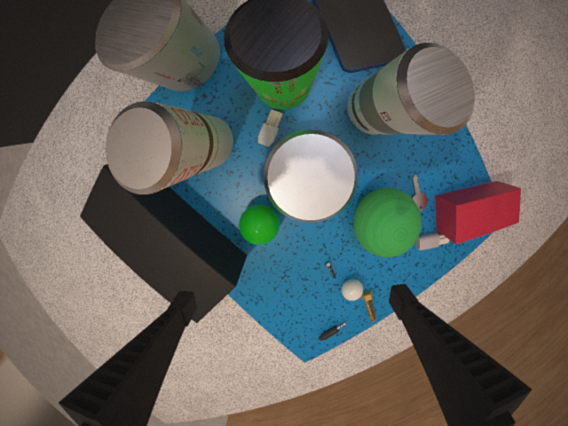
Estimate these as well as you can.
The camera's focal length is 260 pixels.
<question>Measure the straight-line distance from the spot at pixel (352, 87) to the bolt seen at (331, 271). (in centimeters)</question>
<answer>19.8 centimeters.</answer>
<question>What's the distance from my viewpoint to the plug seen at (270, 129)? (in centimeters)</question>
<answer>23.4 centimeters.</answer>
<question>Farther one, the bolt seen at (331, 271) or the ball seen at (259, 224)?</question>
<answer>The bolt.</answer>
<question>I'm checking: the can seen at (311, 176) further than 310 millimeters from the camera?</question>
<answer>No.</answer>
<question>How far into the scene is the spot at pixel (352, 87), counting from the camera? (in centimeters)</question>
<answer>23.0 centimeters.</answer>
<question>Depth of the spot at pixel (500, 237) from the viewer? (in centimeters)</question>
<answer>27.2 centimeters.</answer>
